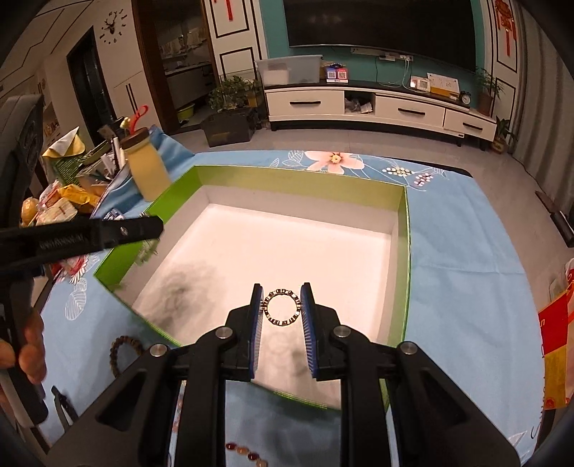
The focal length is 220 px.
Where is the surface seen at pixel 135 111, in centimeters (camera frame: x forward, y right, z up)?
(196.3, -183.7, 150.9)

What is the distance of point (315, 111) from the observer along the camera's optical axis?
148.8cm

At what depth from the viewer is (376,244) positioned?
9.40 inches

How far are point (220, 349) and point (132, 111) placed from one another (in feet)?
10.165

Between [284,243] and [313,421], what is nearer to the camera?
[313,421]

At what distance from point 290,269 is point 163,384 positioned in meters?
0.186

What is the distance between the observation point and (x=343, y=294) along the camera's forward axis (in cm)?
20.3

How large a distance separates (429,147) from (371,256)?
1660mm

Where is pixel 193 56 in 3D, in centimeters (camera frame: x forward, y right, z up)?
(266.8, -156.3, 308.6)

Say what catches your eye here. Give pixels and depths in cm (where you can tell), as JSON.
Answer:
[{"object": "brown bead bracelet", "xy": [124, 350]}, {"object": "green beads", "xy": [149, 248], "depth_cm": 23.5}, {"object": "amber stone chain", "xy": [246, 451]}]

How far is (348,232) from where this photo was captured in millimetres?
256

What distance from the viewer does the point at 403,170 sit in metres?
0.347

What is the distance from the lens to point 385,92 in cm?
125.5

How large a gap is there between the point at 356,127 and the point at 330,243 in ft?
5.423

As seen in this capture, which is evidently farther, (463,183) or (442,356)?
(463,183)

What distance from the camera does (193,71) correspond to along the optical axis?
2.476 meters

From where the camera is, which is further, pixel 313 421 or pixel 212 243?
pixel 212 243

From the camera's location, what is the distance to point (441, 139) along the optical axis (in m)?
1.385
